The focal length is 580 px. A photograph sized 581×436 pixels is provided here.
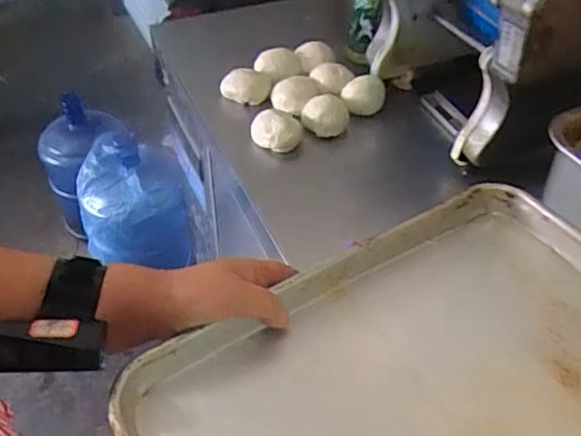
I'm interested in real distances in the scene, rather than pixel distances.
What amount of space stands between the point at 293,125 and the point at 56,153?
867 mm

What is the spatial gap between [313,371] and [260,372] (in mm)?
40

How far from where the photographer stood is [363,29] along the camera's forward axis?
0.962 m

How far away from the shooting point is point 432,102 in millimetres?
874

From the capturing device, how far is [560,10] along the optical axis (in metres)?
0.631

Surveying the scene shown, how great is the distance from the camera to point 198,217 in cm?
119.2

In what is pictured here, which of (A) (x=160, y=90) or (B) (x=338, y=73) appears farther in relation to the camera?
(A) (x=160, y=90)

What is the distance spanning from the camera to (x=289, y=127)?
0.823m

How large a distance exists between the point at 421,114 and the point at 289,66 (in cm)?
22.5

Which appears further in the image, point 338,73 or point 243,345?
point 338,73

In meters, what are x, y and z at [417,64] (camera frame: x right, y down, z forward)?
(0.209, -0.252, 0.951)

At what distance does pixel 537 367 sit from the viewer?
0.433 meters

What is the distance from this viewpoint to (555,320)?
46.8 cm

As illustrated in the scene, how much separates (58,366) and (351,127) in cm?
59.8

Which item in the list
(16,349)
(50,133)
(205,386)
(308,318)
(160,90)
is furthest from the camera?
(160,90)

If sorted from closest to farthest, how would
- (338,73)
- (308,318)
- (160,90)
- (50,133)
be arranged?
1. (308,318)
2. (338,73)
3. (50,133)
4. (160,90)

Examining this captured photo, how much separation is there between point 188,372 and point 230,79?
0.547 meters

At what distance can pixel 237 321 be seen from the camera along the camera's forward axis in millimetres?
431

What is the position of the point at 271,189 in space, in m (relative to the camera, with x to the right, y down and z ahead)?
(-0.031, -0.046, 0.925)

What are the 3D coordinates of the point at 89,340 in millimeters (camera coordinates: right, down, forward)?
(-131, 80, 376)

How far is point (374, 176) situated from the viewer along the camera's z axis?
2.867 ft

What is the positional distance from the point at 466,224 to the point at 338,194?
0.393 meters

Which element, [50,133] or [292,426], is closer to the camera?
[292,426]
